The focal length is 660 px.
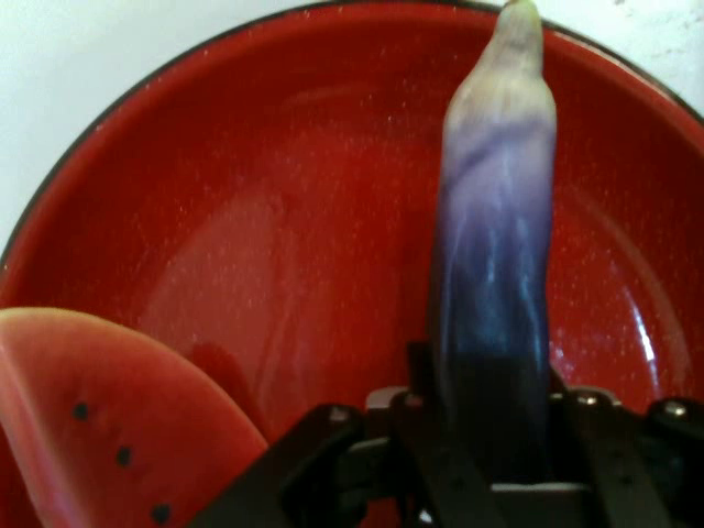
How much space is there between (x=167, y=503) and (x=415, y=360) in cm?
7.0

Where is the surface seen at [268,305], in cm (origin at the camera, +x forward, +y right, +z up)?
(22.5, -2.8, -1.4)

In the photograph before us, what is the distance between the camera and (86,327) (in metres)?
0.17

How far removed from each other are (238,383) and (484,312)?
0.345 ft

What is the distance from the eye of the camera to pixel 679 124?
0.19 metres

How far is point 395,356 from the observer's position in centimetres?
21.8

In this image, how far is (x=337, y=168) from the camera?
22.8 centimetres

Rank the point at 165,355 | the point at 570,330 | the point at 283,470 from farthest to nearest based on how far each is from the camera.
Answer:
the point at 570,330 → the point at 165,355 → the point at 283,470

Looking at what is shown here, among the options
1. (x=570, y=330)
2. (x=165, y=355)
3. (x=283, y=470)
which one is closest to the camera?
(x=283, y=470)

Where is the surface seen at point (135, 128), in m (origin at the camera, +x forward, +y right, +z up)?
(0.208, -0.067, 0.042)

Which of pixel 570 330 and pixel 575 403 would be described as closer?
pixel 575 403

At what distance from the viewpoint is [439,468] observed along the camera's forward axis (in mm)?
107

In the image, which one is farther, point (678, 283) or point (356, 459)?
point (678, 283)

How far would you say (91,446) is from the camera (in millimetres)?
156

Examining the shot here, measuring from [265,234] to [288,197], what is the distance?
15mm

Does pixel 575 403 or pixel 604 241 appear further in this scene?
pixel 604 241

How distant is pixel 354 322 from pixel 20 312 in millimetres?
100

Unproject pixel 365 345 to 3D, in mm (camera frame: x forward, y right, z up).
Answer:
(219, 4, -27)

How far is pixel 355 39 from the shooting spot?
8.14 inches

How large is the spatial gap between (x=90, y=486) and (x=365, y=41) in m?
0.15

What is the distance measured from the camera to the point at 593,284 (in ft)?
0.70

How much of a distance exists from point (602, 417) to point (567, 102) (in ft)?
0.37

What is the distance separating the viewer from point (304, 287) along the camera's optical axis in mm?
224
